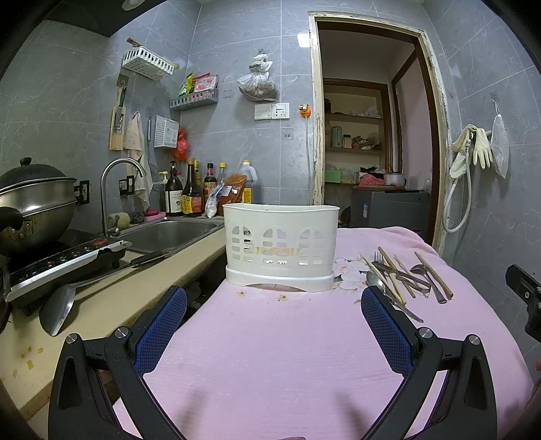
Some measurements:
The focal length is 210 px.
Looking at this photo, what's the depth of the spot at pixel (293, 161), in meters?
0.940 m
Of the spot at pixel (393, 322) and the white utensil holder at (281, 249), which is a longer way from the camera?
The white utensil holder at (281, 249)
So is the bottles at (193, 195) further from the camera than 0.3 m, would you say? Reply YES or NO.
YES
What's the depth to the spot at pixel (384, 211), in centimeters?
121.5 cm
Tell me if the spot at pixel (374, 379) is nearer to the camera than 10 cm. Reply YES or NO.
NO
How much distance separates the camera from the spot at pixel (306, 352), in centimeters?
18.6 cm
